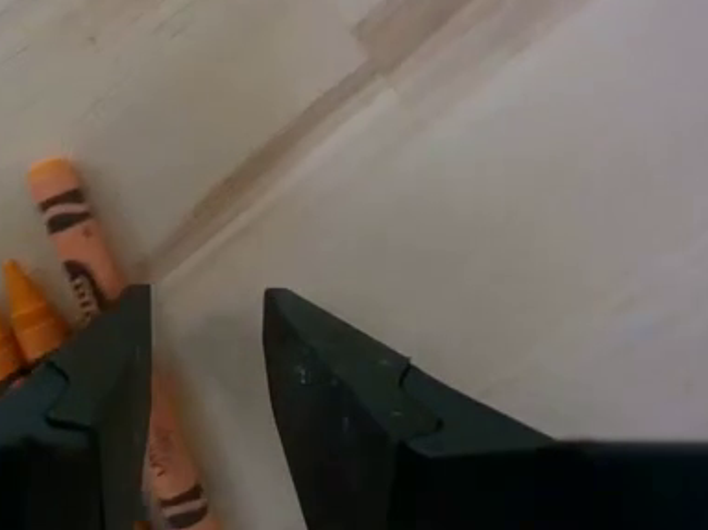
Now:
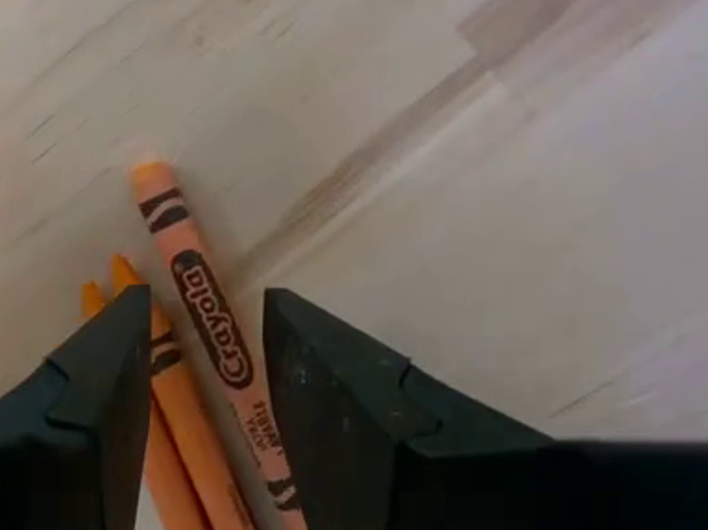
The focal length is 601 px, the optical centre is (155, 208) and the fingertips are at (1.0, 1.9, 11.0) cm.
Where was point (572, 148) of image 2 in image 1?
[460, 155]
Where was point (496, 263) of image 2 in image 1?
[392, 267]
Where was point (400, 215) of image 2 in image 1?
[298, 218]
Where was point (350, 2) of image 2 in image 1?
[245, 2]
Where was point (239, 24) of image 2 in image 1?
[133, 20]
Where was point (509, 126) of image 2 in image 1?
[401, 130]
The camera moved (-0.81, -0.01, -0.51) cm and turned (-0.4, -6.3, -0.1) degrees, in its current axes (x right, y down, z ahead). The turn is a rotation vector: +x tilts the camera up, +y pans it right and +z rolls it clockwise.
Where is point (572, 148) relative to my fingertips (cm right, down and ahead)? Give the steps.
In image 1: (460, 155)
Lens distortion: small, but the parallax is too slight for a reliable depth
Estimated depth ~ 10.9 cm
Right of the camera = (x - centre x) * depth / focal length = (572 - 155) * 10.9 / 601 = 7.6 cm
Down from the camera = (y - centre y) * depth / focal length = (148 - 208) * 10.9 / 601 = -1.1 cm
From the fingertips = (right, down, depth) - fingertips = (7.6, -1.1, 10.9) - (1.0, 1.9, 11.0) = (6.6, -3.0, -0.1) cm
Between the fingers? no
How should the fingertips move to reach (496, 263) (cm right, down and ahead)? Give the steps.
In image 1: (392, 267)
Lens distortion: small, but the parallax is too slight for a reliable depth
Estimated depth ~ 11.3 cm
Right of the camera = (x - centre x) * depth / focal length = (496 - 155) * 11.3 / 601 = 6.4 cm
Down from the camera = (y - centre y) * depth / focal length = (263 - 208) * 11.3 / 601 = 1.0 cm
From the fingertips = (right, down, depth) - fingertips = (6.4, 1.0, 11.3) - (1.0, 1.9, 11.0) = (5.4, -0.9, 0.3) cm
Between the fingers? no
